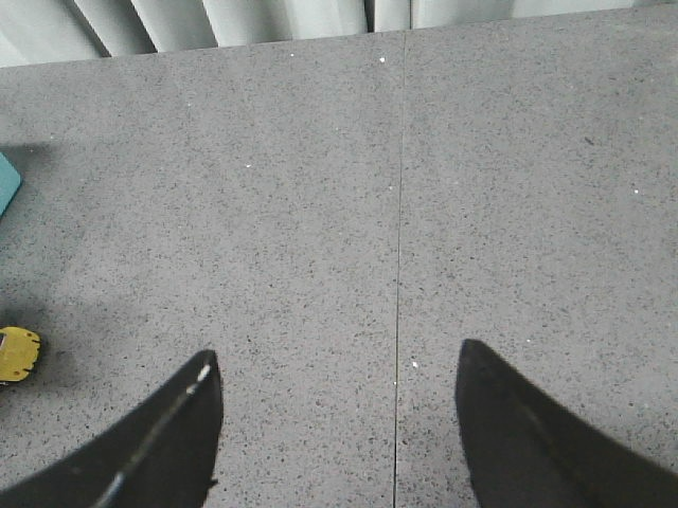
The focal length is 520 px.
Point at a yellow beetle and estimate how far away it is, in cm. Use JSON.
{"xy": [19, 344], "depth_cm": 42.5}
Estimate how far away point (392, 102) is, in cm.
54.4
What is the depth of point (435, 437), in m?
0.354
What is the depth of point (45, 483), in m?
0.066
